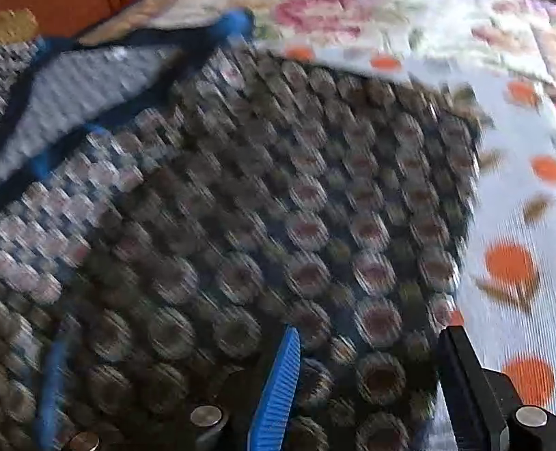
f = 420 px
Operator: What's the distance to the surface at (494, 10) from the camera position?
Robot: 94.1 centimeters.
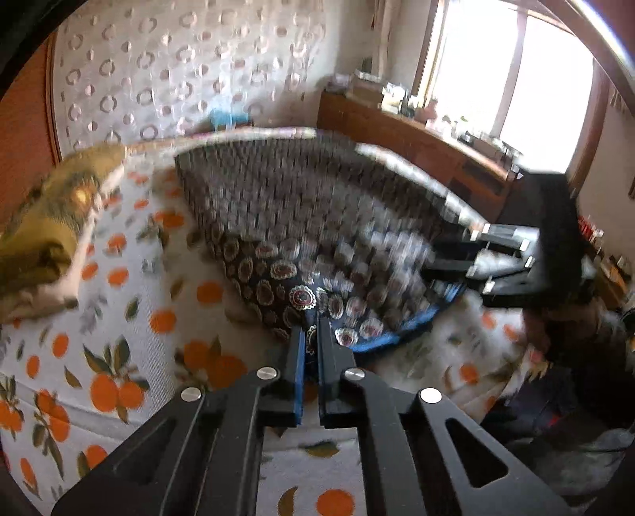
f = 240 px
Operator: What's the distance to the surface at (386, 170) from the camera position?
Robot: 29.4 centimeters.
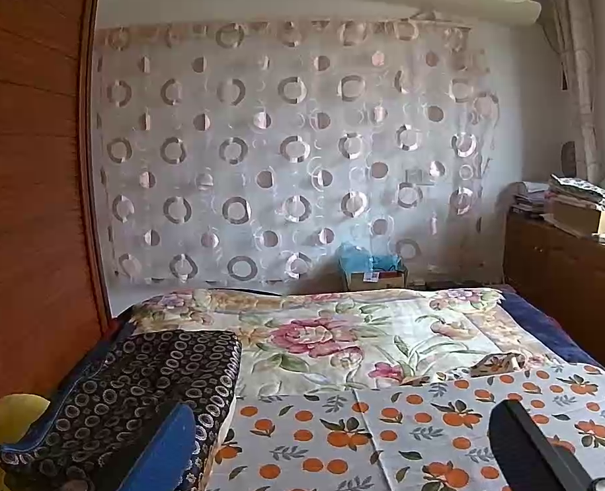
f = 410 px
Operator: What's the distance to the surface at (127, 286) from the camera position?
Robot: 203.5 centimeters.
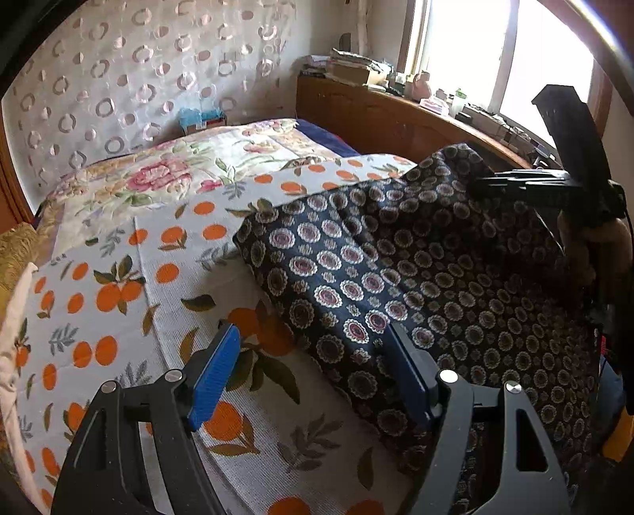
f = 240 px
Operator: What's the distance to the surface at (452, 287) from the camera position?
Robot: 14.9 centimeters.
